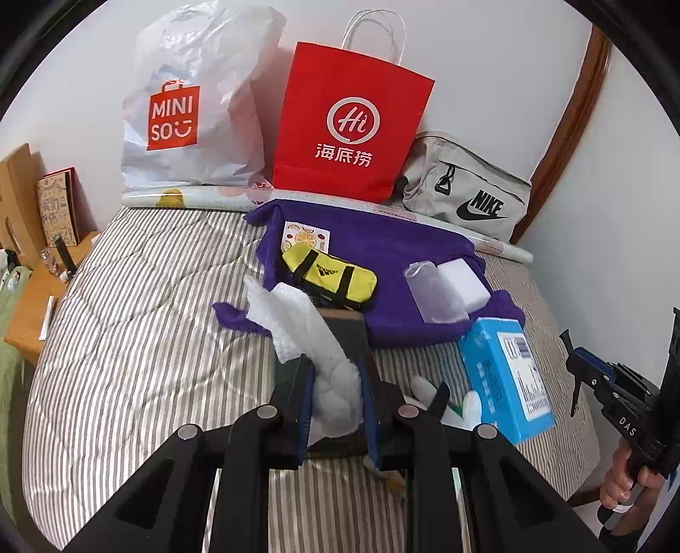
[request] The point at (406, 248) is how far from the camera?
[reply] approx. 16.3 in
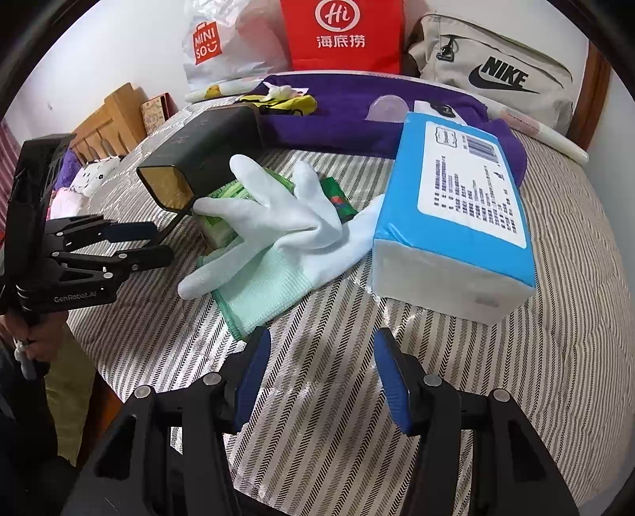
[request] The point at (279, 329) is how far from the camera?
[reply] approx. 5.8 in
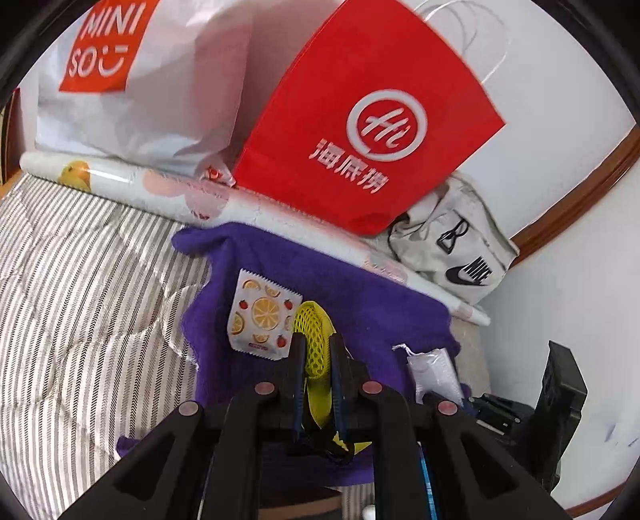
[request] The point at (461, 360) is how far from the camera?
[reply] approx. 15.6 in
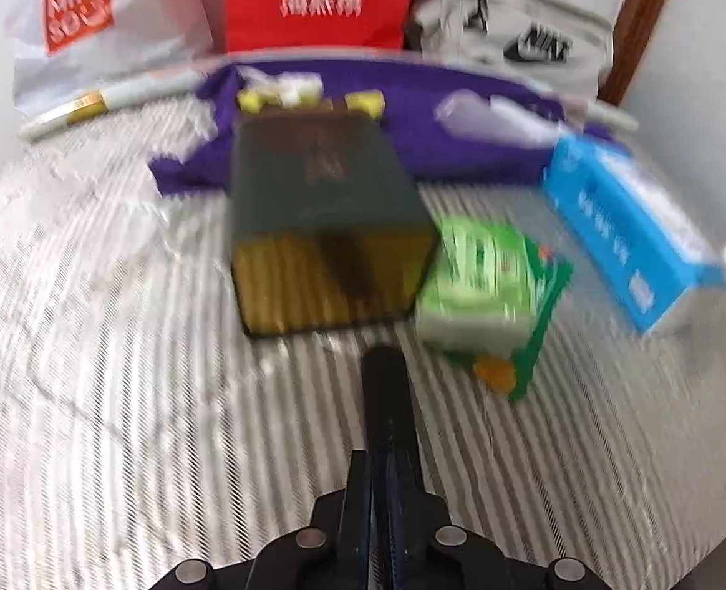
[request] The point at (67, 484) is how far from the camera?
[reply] approx. 4.5 in
